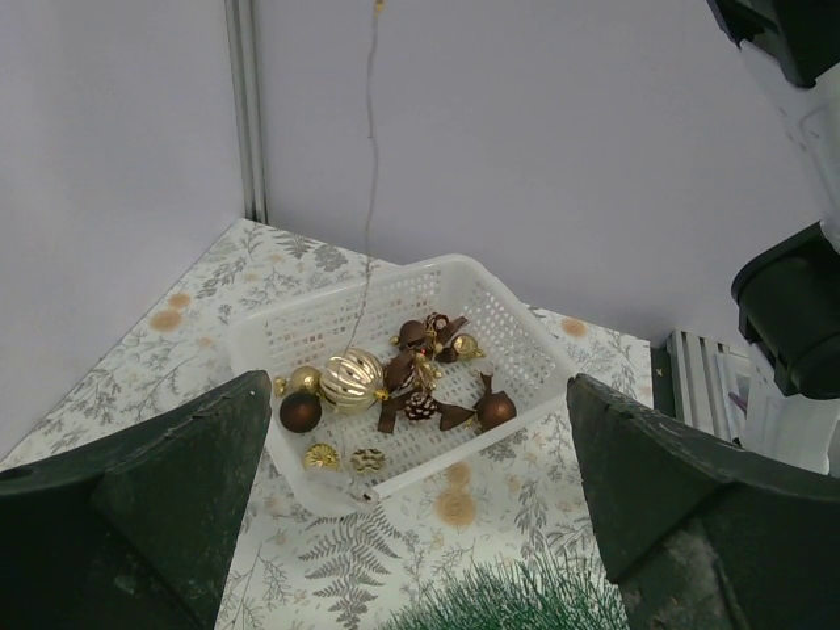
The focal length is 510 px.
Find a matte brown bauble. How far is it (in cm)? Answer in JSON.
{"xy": [302, 406], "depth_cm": 57.4}
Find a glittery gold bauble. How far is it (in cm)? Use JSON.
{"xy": [305, 379], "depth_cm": 60.8}
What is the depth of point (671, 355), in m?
0.810
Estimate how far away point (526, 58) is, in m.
0.628
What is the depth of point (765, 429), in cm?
41.9
